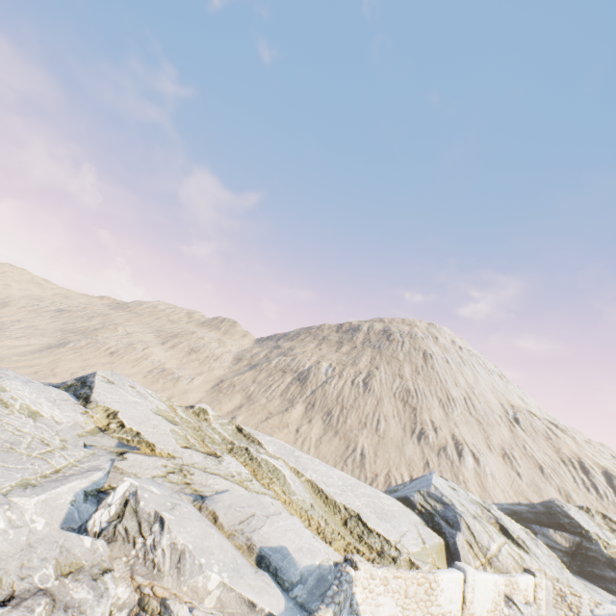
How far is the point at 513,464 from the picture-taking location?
161ft

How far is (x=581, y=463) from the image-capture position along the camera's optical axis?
5159 centimetres

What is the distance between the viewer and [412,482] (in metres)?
25.6

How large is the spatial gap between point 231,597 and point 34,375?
211 feet

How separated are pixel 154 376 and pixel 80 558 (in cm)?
6481

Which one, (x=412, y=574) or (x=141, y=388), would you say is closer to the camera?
(x=412, y=574)

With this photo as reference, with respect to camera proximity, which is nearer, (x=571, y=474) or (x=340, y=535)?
(x=340, y=535)

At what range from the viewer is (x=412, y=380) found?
218 feet

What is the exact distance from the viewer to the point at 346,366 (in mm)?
71938

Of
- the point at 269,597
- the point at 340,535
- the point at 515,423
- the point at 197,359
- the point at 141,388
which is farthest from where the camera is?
the point at 197,359

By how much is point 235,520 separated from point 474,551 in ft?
50.1

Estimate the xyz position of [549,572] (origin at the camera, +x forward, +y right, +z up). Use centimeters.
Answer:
(1700, 1331, -1458)

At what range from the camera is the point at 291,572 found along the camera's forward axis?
889cm

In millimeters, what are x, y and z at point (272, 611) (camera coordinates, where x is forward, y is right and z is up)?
(7148, -815, -7048)

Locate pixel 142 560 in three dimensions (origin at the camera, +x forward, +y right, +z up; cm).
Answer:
(663, -355, -544)

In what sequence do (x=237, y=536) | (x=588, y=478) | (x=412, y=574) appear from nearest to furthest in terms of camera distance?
(x=237, y=536)
(x=412, y=574)
(x=588, y=478)

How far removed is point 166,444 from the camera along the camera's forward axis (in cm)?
1323

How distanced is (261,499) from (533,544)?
71.7ft

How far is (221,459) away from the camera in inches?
560

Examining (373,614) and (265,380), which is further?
(265,380)

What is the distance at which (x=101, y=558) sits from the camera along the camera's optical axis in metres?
6.17

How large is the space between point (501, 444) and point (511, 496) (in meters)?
12.4

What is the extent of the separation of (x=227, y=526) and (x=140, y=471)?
4.11 meters
